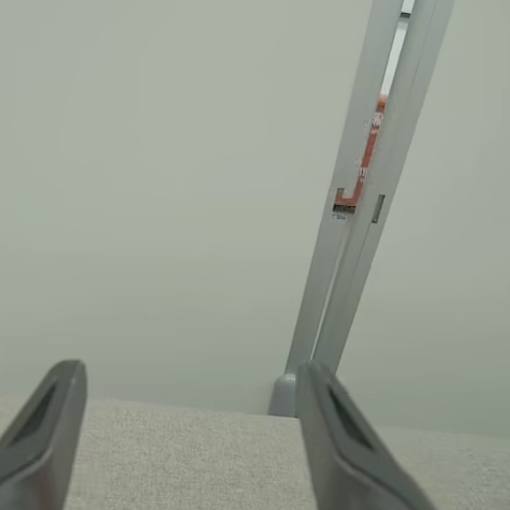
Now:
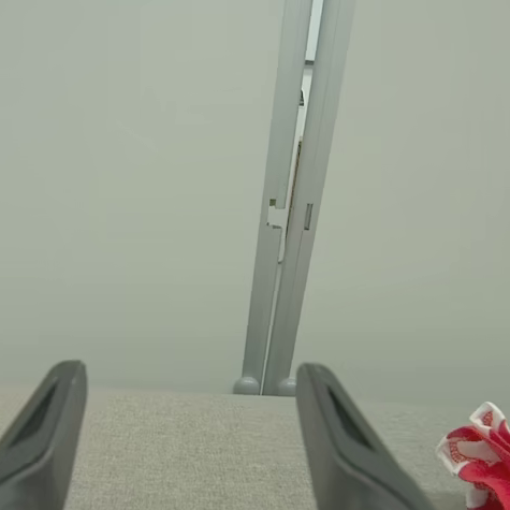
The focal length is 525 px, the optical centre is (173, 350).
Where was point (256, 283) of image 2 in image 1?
[310, 278]
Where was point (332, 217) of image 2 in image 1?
[404, 211]
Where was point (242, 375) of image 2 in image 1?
[283, 373]
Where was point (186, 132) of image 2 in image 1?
[251, 105]
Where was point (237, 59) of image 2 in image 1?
[319, 23]
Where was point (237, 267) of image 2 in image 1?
[292, 260]
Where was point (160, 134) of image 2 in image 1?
[221, 106]
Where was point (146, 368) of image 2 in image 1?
[182, 360]
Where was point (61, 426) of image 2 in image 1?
on the gripper
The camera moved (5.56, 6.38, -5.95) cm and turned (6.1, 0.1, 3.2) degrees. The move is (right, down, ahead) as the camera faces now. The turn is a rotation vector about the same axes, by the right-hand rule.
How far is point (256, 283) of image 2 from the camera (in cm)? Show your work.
Match in image 1: (310, 278)
Lens distortion: small
Without the rotation = (310, 278) rotated by (-6.1, -0.1, -3.2) degrees = (305, 327)
Parallax in x = 305 - 256 = 49 px
Pixels from centre = 305 - 173 = 132 px
Depth = (focal length × move right - pixels from centre × move ahead) / parallax = (525 × 5.56 - 132 × (-5.95)) / 49 = (2919 - (-785.4)) / 49 = 3704.4 / 49 = 75.6 cm
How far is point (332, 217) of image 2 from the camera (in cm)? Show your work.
Match in image 1: (404, 211)
Lens distortion: small
Without the rotation = (404, 211) rotated by (-6.1, -0.1, -3.2) degrees = (391, 257)
Parallax in x = 391 - 332 = 59 px
Pixels from centre = 391 - 173 = 218 px
Depth = (focal length × move right - pixels from centre × move ahead) / parallax = (525 × 5.56 - 218 × (-5.95)) / 59 = (2919 - (-1297.1)) / 59 = 4216.1 / 59 = 71.5 cm
